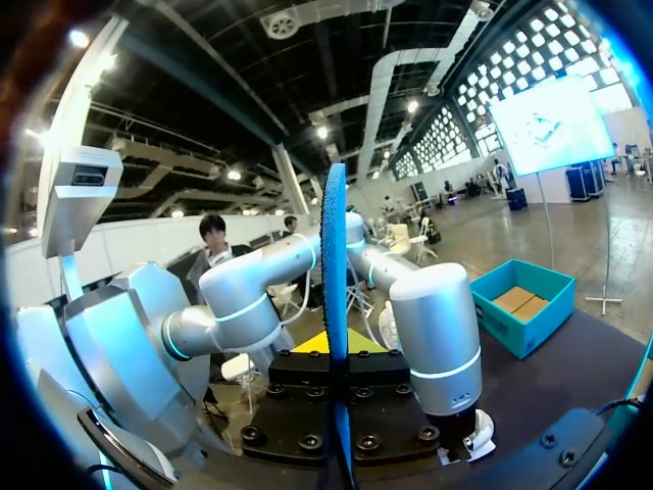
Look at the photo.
Query: Quick one: the point at <482, 198> nearer the lens than the point at <478, 109>?
Result: no
Query: How much distance separates the camera from the point at <209, 341>? Report lengths in m. Answer in a sentence.
Result: The camera sees the point at <209, 341> at a depth of 0.35 m.
Query: Of the point at <441, 104> and the point at <449, 394>, which sits deeper in the scene? Answer in a sentence.
Result: Depth comparison of the point at <441, 104> and the point at <449, 394>: the farther is the point at <441, 104>.
Query: Tell me if the point at <275, 223> is farther away than the point at <266, 109>.
Result: yes
Query: how far between the point at <441, 104> and the point at <266, 109>
Report lengths in m. Answer in a sentence.
Result: The estimated distance from the point at <266, 109> to the point at <441, 104> is 6.08 m.
